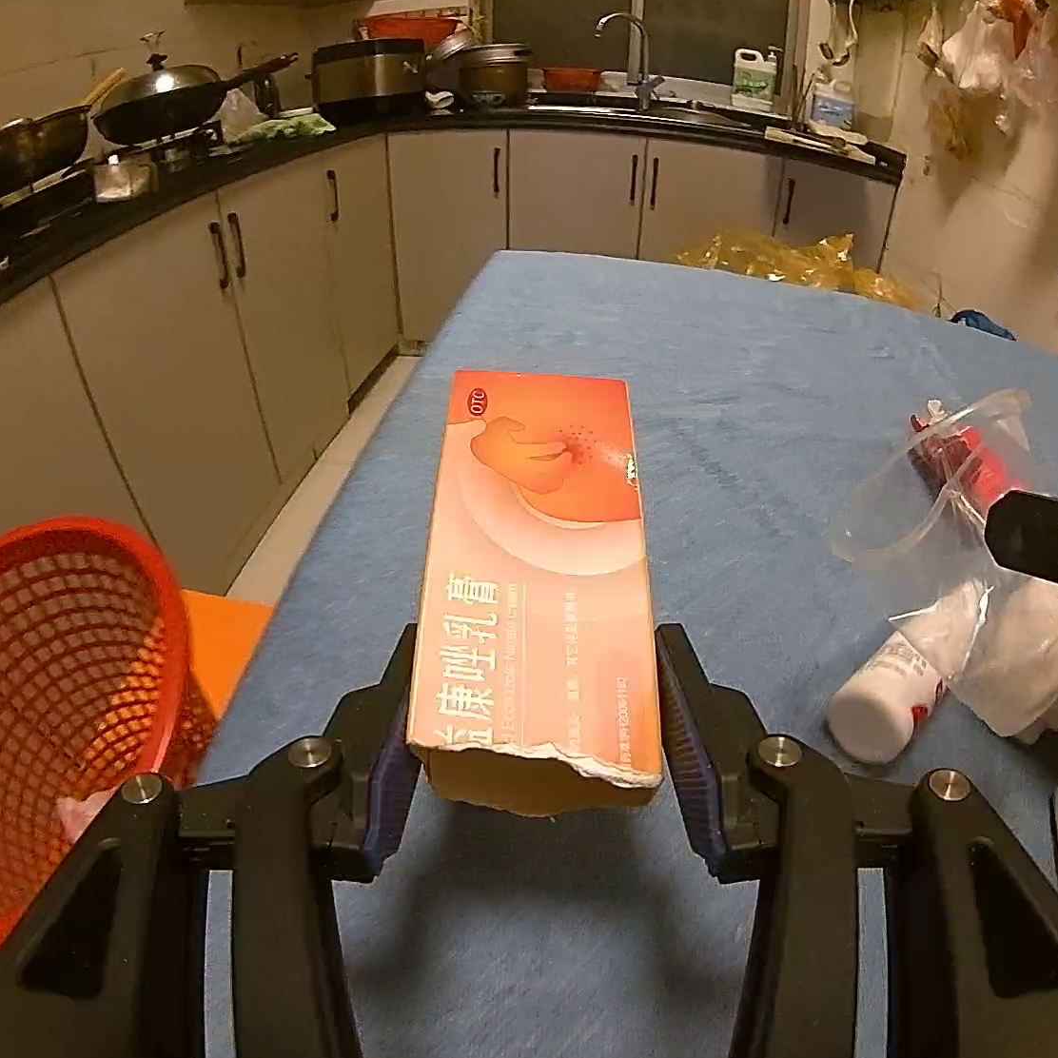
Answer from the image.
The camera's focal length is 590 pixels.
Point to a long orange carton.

(538, 578)

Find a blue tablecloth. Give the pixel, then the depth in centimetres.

(738, 388), 33 centimeters

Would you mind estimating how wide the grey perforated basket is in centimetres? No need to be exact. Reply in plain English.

This photo doesn't show any grey perforated basket.

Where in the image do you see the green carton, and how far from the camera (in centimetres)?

I can't see the green carton here.

